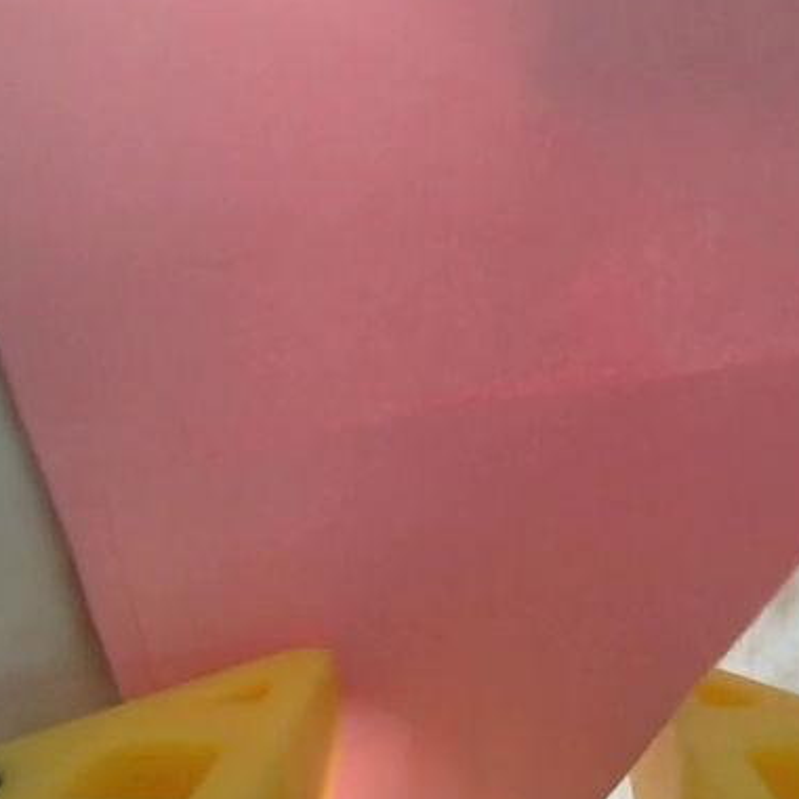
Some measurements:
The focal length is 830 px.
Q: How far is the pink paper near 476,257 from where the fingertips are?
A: The pink paper near 476,257 is 5.0 cm away.
